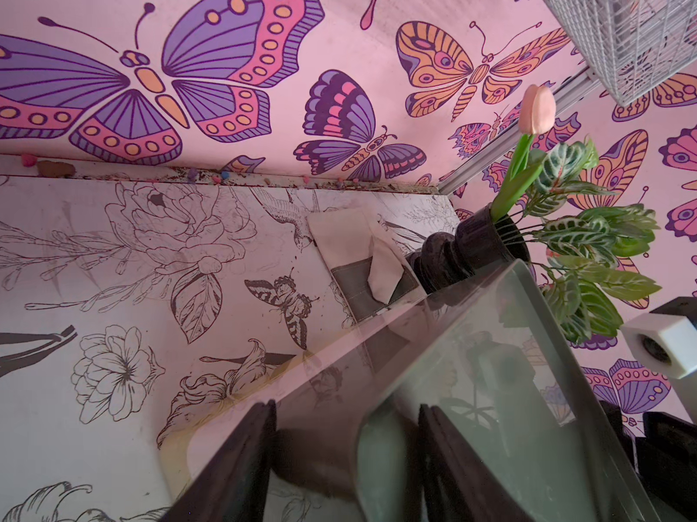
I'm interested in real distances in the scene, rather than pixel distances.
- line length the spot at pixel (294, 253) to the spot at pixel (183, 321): 149 millimetres
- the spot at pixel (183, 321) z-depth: 266 millimetres
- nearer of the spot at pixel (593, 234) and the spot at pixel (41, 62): the spot at pixel (41, 62)
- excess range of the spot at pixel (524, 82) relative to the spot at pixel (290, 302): 186 millimetres
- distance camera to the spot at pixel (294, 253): 376 millimetres
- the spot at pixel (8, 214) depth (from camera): 222 millimetres
